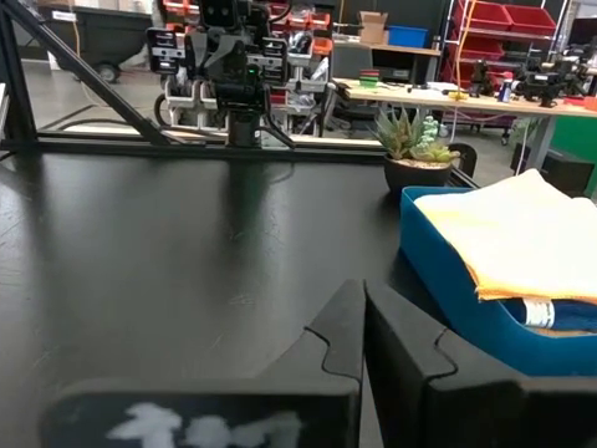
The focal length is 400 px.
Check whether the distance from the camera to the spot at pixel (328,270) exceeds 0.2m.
Yep.
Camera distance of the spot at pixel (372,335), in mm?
87mm.
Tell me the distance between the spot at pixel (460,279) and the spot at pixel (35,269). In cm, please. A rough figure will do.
38cm.
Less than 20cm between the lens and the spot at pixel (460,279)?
Nope.
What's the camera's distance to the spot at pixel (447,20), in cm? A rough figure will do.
347cm.
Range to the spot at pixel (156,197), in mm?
543mm.
